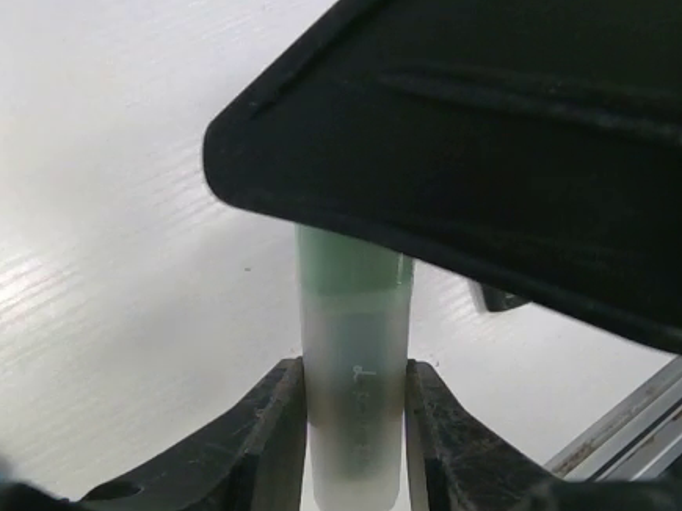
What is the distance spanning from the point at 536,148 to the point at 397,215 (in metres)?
0.023

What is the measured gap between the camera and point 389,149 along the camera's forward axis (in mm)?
92

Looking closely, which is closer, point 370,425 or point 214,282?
point 370,425

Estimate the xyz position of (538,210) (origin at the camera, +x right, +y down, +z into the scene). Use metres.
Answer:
(0.028, -0.006, 0.085)

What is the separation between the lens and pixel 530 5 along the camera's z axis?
0.081 meters

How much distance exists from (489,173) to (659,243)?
0.025 meters

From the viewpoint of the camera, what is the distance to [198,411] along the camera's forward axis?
0.255 m

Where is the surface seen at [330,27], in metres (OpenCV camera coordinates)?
(-0.001, -0.032, 0.090)

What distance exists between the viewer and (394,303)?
13.2 centimetres

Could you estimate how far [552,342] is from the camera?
311 millimetres

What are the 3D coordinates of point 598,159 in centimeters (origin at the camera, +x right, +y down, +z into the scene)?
(3.4, -1.3, 8.1)

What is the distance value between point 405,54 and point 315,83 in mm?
14

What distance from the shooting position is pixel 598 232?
0.267 ft

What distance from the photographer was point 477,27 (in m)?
0.084

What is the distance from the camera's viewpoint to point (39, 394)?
239mm

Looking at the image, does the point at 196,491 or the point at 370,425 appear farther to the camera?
the point at 370,425

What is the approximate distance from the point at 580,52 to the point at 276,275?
20.4 cm

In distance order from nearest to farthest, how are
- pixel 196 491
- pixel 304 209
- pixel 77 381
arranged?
pixel 196 491 → pixel 304 209 → pixel 77 381

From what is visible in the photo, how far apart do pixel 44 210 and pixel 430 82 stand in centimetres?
20.3

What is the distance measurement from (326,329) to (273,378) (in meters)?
0.016

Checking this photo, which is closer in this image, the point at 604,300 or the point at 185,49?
the point at 604,300

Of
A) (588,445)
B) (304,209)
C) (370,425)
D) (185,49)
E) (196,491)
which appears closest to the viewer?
(196,491)

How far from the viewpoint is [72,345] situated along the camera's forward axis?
0.801ft
